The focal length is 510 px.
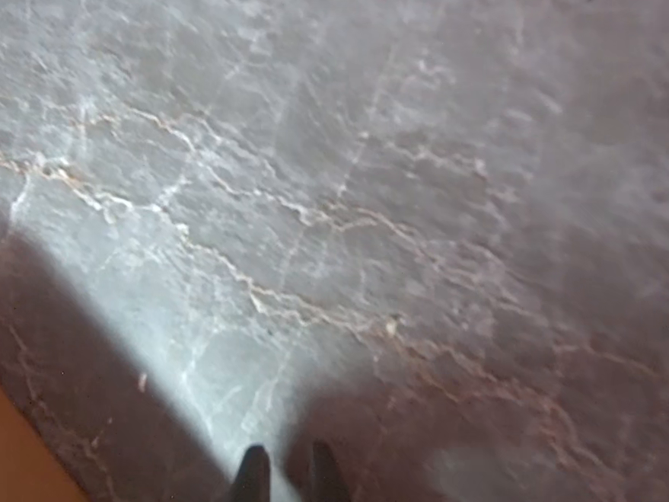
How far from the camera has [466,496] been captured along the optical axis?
10.6 centimetres

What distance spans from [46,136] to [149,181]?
28 mm

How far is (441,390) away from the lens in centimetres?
10.5

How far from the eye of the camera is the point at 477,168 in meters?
0.102

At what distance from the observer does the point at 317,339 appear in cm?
10.7

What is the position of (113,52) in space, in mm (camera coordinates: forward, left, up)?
(108, 51, 42)

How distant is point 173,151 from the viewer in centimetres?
10.8

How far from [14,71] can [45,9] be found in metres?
0.016

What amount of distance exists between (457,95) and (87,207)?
0.083 meters

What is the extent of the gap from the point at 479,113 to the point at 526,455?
0.198ft

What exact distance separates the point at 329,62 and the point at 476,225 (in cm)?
4.2

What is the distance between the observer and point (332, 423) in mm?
108

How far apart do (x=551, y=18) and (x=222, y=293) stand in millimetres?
83

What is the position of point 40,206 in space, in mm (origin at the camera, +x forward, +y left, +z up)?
(112, 68, 10)

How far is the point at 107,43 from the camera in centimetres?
10.8

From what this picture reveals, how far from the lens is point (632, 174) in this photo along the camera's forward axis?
0.325 ft

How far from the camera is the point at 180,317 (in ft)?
0.360

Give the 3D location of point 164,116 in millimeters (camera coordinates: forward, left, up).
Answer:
(108, 38, 28)
